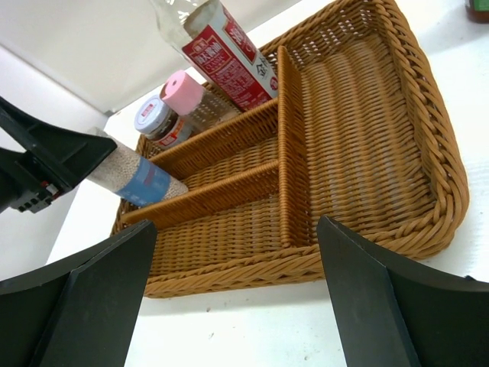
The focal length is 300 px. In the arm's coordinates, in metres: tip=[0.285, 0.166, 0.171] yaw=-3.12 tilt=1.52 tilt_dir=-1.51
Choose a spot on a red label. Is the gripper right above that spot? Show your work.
Red label: pixel (208, 50)
Going straight down, the gripper lands at: (349, 293)
Offset right in the picture ≈ -0.036 m
Offset up in the picture ≈ 0.200 m
Picture right, in the arm's axes = (cos(yaw), sin(yaw)) = (cos(-3.12), sin(-3.12)) = (-1.000, -0.022)
Picture up, in the arm's axes = (-sin(yaw), cos(yaw)) = (0.022, -1.000)
Move = offset right × picture right + offset up × picture up = -0.036 × (-1.000, -0.022) + 0.200 × (0.022, -1.000) = (0.040, -0.199) m
New position = tip + move = (0.285, 0.166) + (0.040, -0.199) = (0.325, -0.033) m
Length of the move = √(0.040² + (-0.199)²) = 0.203 m
Lined up (within 0.02 m)? 0.203 ≥ 0.02, so no
